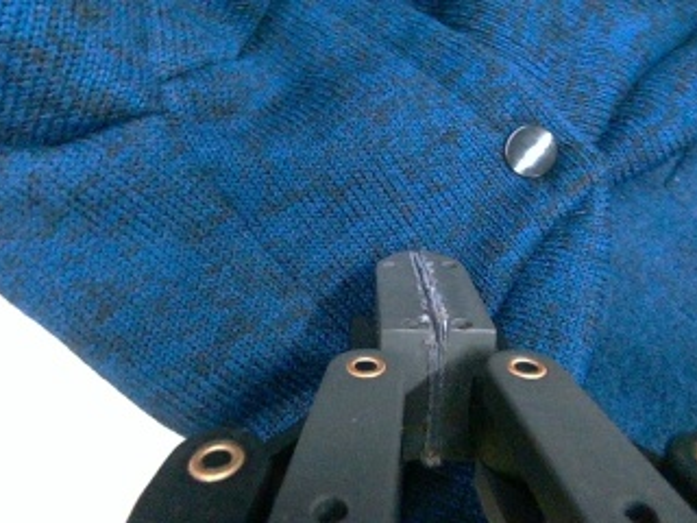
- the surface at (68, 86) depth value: 0.127 m
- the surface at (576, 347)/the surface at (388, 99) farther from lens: The surface at (388, 99)
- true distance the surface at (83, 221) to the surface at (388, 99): 0.086 m
